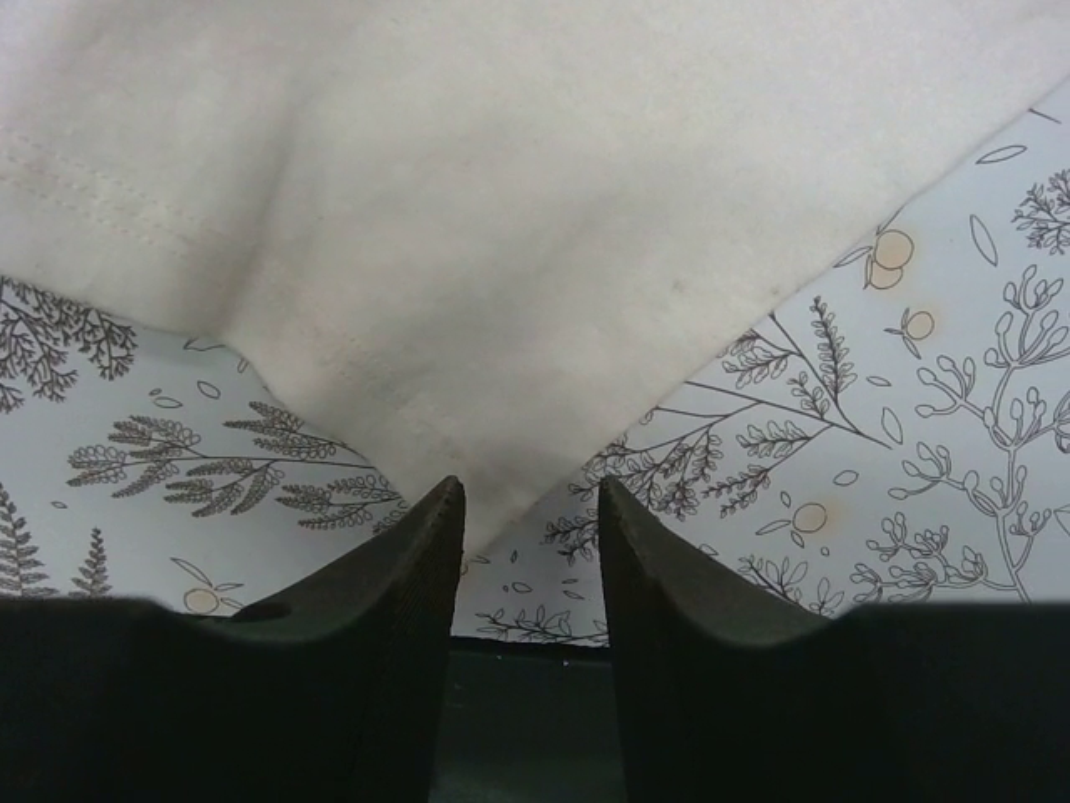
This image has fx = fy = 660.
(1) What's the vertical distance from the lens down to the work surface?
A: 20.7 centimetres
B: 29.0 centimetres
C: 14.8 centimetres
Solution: C
